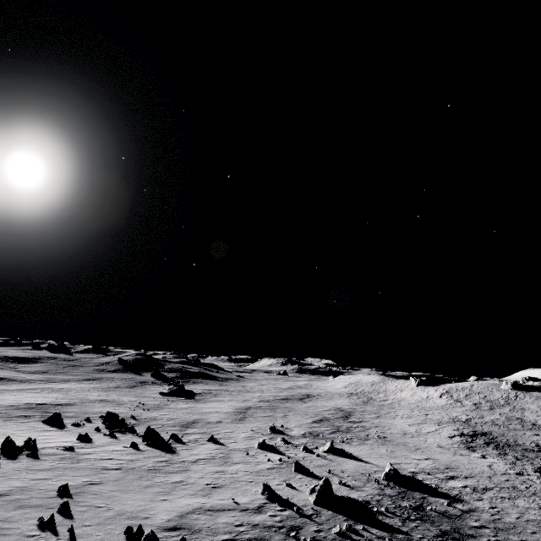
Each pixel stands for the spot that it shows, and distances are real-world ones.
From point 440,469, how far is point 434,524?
1176cm

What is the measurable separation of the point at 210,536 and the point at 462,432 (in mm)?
43407

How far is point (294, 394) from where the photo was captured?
76.2 metres

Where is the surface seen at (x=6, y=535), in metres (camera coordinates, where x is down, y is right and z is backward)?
(8.77, -8.74, -8.95)

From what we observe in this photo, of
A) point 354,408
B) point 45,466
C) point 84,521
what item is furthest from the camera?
point 354,408

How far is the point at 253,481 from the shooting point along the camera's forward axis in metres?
17.9

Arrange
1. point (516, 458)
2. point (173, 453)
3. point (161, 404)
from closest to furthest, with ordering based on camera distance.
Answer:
point (173, 453), point (516, 458), point (161, 404)

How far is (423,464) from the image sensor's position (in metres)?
25.1

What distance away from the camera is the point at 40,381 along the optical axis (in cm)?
6631

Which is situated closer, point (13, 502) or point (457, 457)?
point (13, 502)

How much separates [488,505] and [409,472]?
588 centimetres

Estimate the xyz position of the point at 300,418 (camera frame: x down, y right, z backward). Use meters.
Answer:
(23.74, 4.80, -43.28)

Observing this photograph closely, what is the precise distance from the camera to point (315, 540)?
1205 cm

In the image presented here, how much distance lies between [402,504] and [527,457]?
25530mm

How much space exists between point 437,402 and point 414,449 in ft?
126

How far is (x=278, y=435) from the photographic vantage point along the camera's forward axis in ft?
105

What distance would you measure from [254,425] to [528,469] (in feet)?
95.8

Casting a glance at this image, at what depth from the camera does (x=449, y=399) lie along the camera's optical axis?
6216 cm

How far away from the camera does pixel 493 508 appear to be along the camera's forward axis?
17.4 m

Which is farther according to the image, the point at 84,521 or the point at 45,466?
the point at 45,466

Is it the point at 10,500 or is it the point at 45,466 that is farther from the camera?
the point at 45,466

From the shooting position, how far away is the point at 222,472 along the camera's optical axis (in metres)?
18.9

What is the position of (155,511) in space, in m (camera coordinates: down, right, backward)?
(10.96, -5.20, -12.29)
